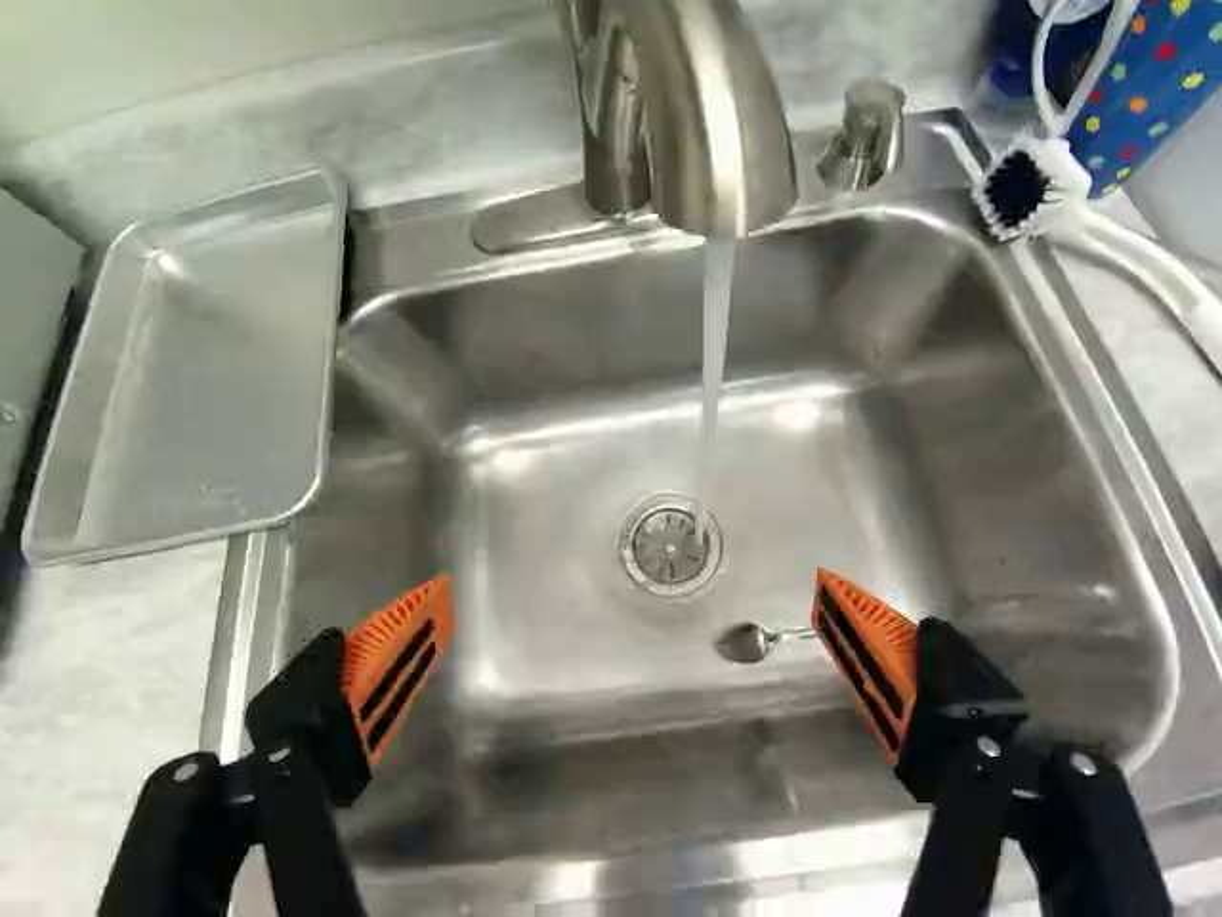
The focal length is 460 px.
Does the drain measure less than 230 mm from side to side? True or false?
true

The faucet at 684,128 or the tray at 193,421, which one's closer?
the faucet

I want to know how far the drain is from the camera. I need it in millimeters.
506 mm

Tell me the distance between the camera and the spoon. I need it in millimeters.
464 mm

